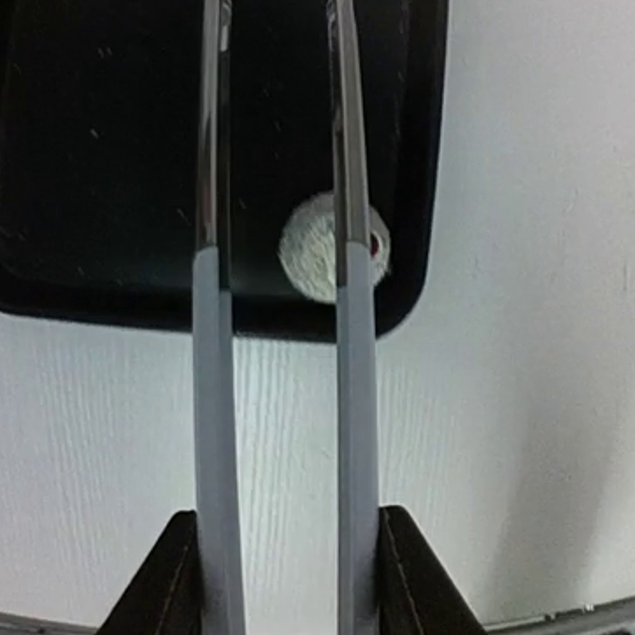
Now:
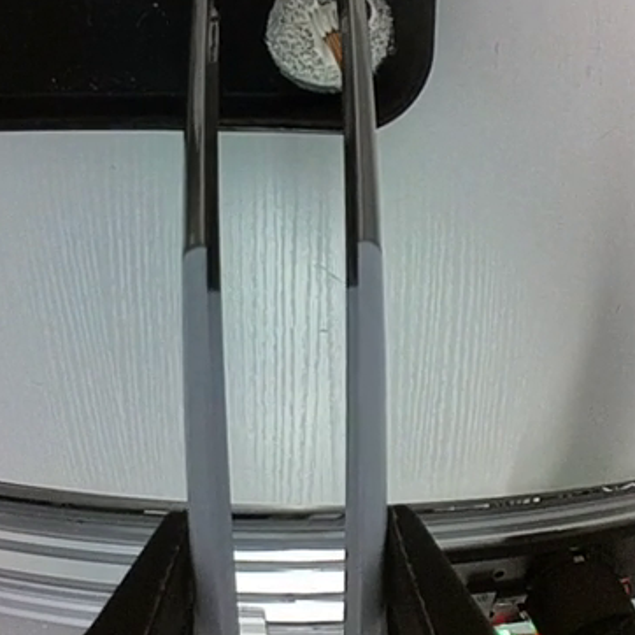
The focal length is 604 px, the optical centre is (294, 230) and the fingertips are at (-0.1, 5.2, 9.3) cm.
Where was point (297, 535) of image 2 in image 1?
out of view
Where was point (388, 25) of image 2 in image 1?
[388, 252]
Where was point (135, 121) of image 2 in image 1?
[162, 325]
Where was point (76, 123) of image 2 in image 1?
[100, 316]
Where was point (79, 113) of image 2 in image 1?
[104, 306]
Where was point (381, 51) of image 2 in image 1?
[381, 272]
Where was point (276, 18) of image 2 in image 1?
[292, 241]
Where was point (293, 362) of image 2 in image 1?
[285, 524]
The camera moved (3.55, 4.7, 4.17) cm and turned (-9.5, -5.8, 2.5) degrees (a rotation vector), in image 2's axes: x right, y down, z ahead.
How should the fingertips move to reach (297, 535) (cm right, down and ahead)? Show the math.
Match in image 1: out of view, so can't triangulate
Depth by eye: about 32.4 cm
Right of the camera: about 0.2 cm
Down from the camera: about 17.9 cm
Offset = (right, down, depth) - fingertips = (0.2, 17.9, 32.4) - (-0.1, 5.2, 9.3) = (0.3, 12.7, 23.1) cm
Would the fingertips close on that exact spot? no
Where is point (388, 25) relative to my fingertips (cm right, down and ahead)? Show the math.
Match in image 1: (388, 252)
Lens distortion: too large to triangulate
Depth by eye: about 24.3 cm
Right of the camera: about 4.0 cm
Down from the camera: about -8.7 cm
Offset = (right, down, depth) - fingertips = (4.0, -8.7, 24.3) - (-0.1, 5.2, 9.3) = (4.1, -13.9, 15.0) cm
Would the fingertips close on that exact spot? no
